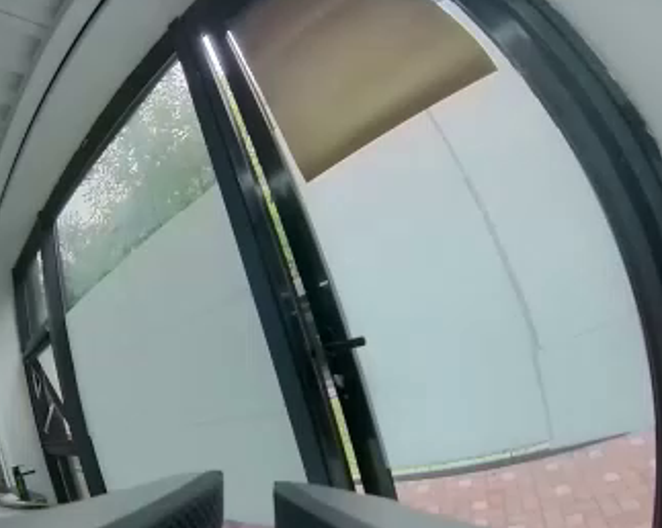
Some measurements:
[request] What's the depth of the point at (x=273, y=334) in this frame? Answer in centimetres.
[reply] 73.6cm
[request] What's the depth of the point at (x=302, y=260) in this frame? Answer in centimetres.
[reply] 82.5cm
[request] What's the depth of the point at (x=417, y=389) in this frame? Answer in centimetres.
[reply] 69.0cm
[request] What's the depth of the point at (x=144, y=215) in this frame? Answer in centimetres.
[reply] 113.3cm
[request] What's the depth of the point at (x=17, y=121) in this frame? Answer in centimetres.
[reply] 101.6cm
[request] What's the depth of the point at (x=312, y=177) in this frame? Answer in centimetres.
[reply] 85.2cm
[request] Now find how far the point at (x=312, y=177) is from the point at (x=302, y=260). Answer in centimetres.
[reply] 23.3cm
